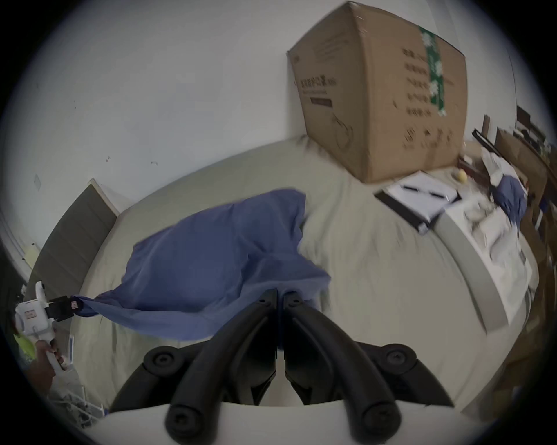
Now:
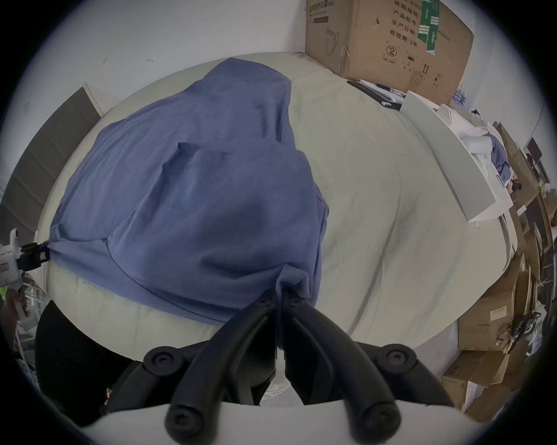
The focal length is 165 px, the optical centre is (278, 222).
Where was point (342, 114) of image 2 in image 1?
[390, 288]
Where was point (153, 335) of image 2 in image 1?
out of view
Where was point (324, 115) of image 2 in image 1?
[375, 301]
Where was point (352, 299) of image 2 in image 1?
out of view
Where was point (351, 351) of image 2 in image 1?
on the gripper
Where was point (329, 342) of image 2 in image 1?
on the gripper
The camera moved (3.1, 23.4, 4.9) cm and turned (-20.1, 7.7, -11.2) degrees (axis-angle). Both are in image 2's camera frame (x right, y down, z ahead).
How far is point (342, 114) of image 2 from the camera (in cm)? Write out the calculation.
Same point in image 1: (390, 288)
Lens distortion: too large to triangulate
Depth ≈ 22.1 cm
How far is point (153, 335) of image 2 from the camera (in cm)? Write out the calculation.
Same point in image 1: out of view, so can't triangulate
Depth ≈ 10.4 cm
